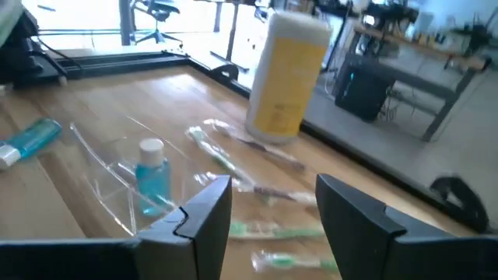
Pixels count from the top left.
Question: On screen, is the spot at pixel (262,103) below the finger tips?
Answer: no

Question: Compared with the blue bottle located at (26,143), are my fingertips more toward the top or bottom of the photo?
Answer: bottom

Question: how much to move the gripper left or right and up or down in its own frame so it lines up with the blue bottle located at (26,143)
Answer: left 307 mm; down 63 mm

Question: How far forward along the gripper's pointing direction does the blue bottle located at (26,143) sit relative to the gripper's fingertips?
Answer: 206 mm

